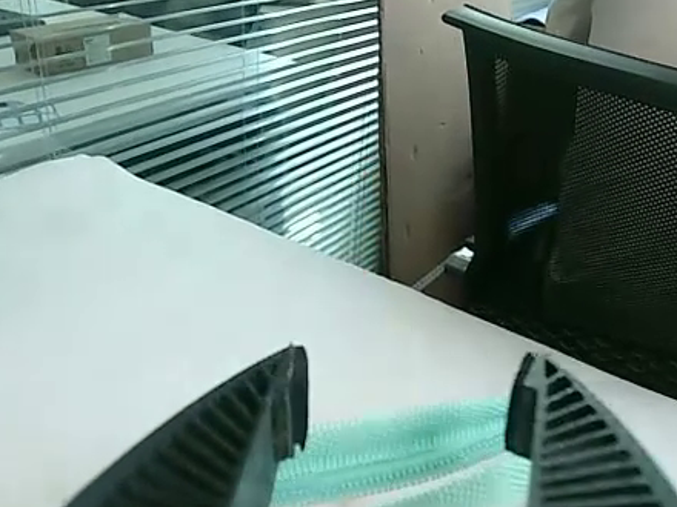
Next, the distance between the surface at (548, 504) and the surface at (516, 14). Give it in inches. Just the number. 61.1
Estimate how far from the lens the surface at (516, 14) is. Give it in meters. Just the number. 1.497
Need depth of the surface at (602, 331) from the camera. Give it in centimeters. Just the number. 68.5
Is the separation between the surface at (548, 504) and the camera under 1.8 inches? No.
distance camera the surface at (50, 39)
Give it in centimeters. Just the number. 74.6
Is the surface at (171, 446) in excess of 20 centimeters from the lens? No.
